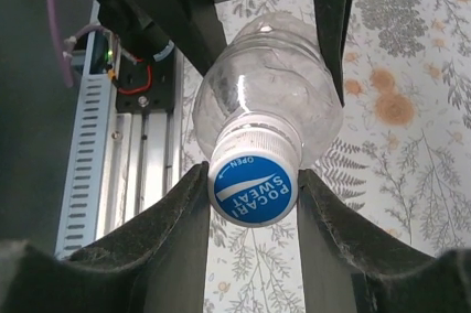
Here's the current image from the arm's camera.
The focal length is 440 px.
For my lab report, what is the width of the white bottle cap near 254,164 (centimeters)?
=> 2.8 cm.
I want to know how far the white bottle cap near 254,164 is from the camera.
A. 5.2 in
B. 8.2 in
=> A
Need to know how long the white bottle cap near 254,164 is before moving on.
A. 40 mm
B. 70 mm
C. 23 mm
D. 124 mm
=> A
